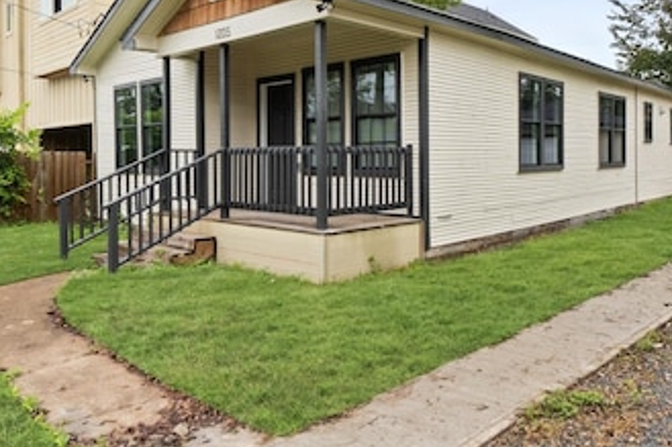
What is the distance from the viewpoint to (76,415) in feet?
12.7

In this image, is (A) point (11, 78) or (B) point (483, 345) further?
(A) point (11, 78)

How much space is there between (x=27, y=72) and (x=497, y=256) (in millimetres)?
14937

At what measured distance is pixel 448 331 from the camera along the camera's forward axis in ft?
16.3

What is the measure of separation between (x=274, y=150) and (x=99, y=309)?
108 inches

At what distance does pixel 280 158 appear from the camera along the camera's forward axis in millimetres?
7656

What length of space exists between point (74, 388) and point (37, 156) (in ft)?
34.9

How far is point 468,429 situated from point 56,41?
50.3 feet

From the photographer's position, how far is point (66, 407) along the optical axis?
13.1 feet

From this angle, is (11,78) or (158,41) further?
(11,78)

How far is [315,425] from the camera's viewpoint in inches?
135

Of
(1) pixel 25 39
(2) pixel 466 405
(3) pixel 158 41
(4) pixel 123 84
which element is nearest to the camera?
(2) pixel 466 405

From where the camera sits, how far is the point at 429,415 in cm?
349

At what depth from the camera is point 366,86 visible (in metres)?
8.92

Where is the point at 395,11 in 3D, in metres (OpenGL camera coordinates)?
(0.75, 2.67, -7.17)

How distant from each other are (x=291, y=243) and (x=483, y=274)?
2.33 meters

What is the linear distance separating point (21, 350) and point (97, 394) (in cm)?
140

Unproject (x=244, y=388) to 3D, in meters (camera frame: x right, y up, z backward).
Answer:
(-0.56, -1.03, -3.97)

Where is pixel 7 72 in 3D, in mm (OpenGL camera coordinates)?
(-9574, 4515, -18041)

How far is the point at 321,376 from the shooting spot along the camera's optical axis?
162 inches

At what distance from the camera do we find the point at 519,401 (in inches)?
142

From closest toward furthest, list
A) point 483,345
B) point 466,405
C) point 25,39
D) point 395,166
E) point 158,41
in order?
point 466,405 → point 483,345 → point 395,166 → point 158,41 → point 25,39

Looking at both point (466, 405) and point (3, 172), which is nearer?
point (466, 405)
